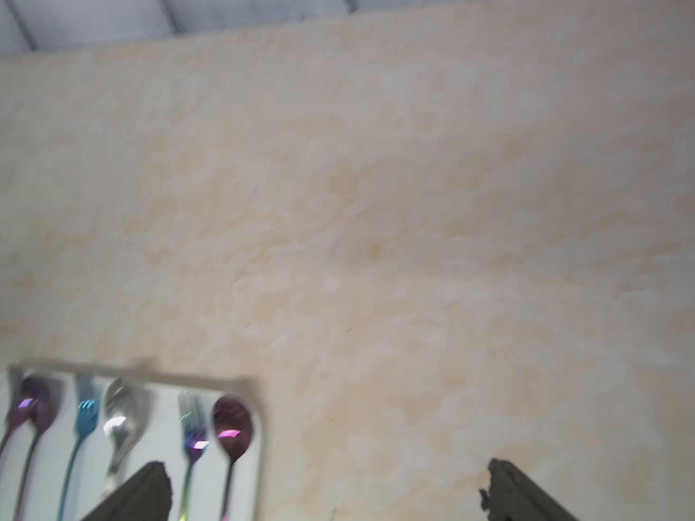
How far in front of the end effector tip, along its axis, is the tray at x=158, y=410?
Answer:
I'd say 155 millimetres.
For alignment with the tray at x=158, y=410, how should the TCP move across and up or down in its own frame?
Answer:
Aligning the claw with the tray at x=158, y=410 in the gripper frame takes 173 millimetres to the left and 154 millimetres down.
